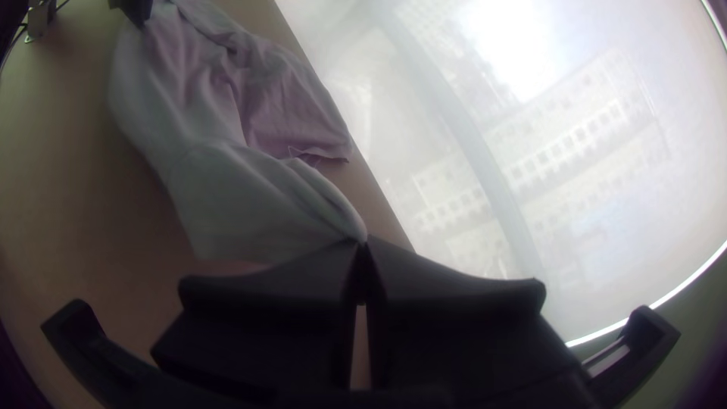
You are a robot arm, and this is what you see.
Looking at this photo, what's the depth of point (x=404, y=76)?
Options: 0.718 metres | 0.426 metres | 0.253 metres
0.718 metres
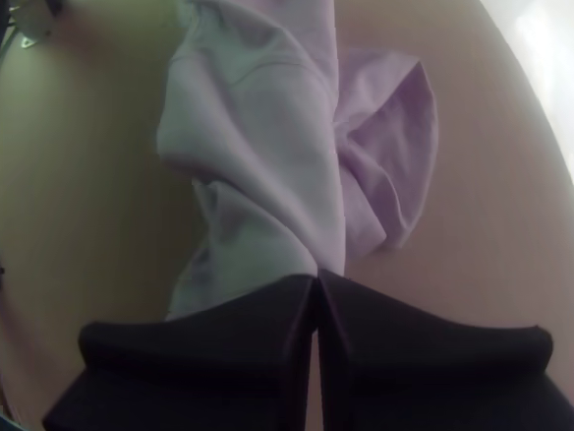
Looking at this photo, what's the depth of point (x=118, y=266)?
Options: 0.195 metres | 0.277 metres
0.277 metres
